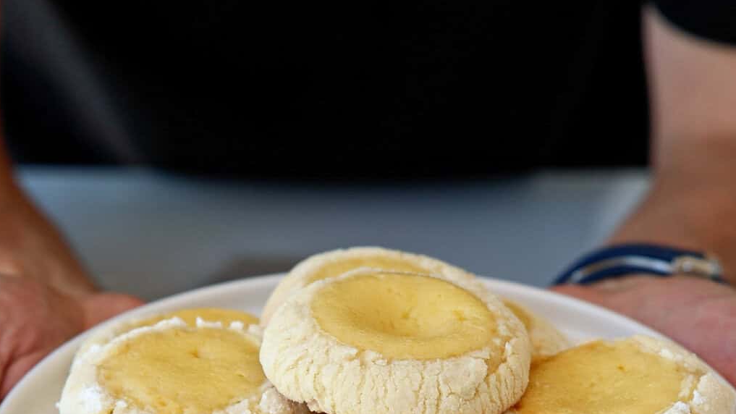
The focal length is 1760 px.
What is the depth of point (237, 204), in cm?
90.0
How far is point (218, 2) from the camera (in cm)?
86.5
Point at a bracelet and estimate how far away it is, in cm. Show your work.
Position in the image: (640, 263)
Edge pixels: (552, 282), (716, 261)
Span in the image = √((716 - 552)² + (282 - 261)²) = 165 px
Real span ≈ 6.6 cm
Distance from the camera = focal length × real span / span in the image = 1760 × 6.6 / 165 = 70.4 cm
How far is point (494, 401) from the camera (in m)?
0.515
